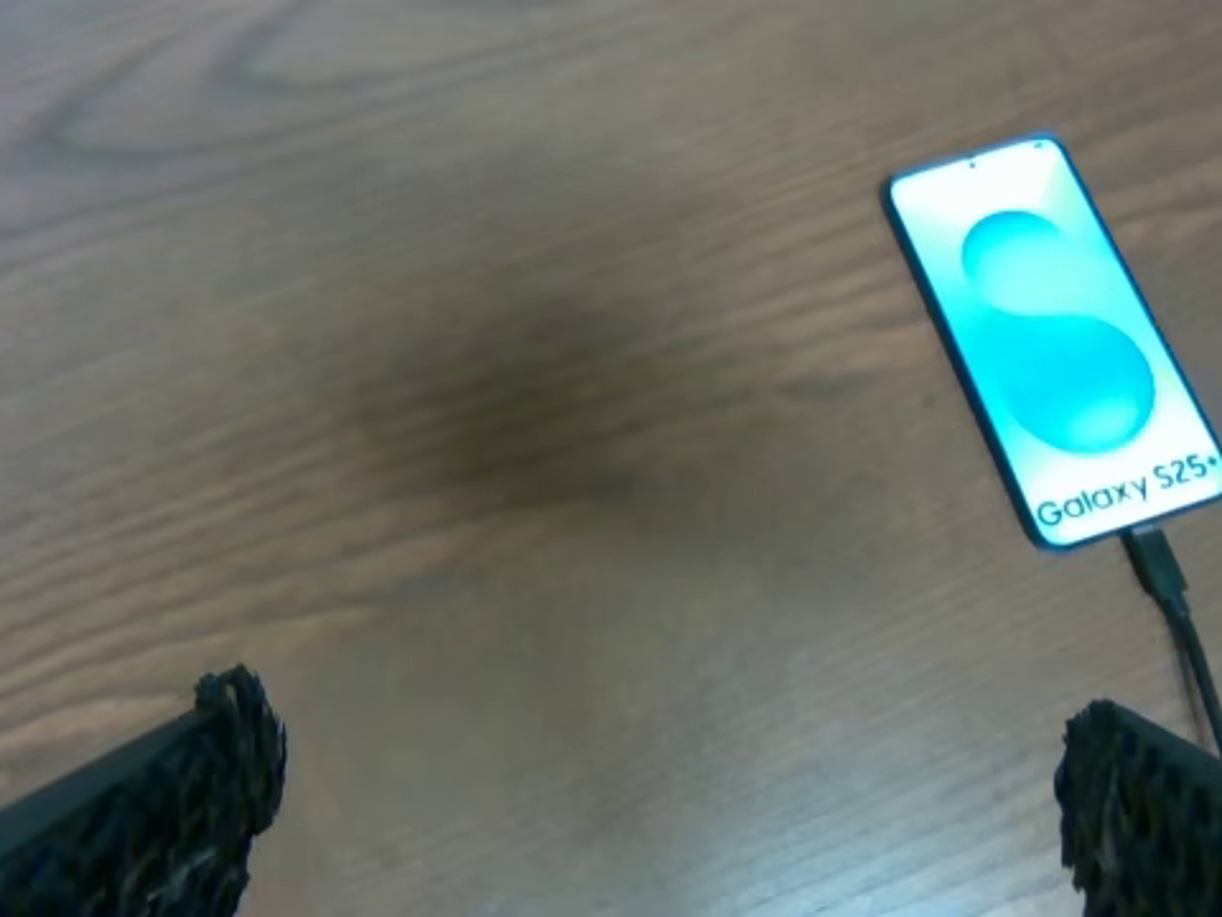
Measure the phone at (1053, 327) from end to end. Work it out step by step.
True span: about 15.5 cm
Endpoints: (977, 154), (1139, 522)
Span in the image = sqrt((1139 - 977)^2 + (522 - 154)^2) = 402 px
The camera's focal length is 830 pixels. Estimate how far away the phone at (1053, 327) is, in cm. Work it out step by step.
Depth = focal length * true span / span in the image = 830 * 15.5 / 402 = 32.0 cm
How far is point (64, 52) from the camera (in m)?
0.372
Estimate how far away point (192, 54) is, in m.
0.369
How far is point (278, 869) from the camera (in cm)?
26.8
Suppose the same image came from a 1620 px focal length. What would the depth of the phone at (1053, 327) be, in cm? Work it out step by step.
Depth = focal length * true span / span in the image = 1620 * 15.5 / 402 = 62.5 cm
